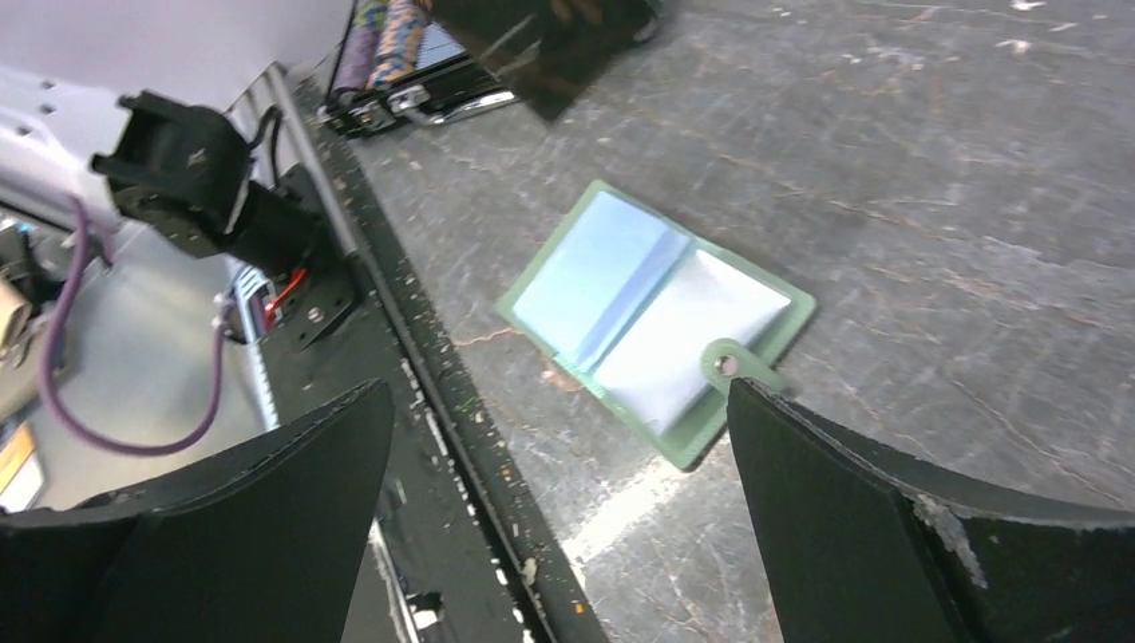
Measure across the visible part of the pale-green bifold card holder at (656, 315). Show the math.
True size ~ 10.3 cm
Opposite edges: (600, 399), (719, 246)
Size in the image = sqrt((719 - 600)**2 + (399 - 246)**2) = 194 px
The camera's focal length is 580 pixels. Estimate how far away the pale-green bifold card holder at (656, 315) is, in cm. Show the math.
Depth = focal length * true size / size in the image = 580 * 10.3 / 194 = 30.8 cm
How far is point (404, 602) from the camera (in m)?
0.320
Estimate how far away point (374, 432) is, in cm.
13.3
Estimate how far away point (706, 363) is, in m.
0.256
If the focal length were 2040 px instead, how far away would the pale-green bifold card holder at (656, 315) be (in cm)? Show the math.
Depth = focal length * true size / size in the image = 2040 * 10.3 / 194 = 108.3 cm
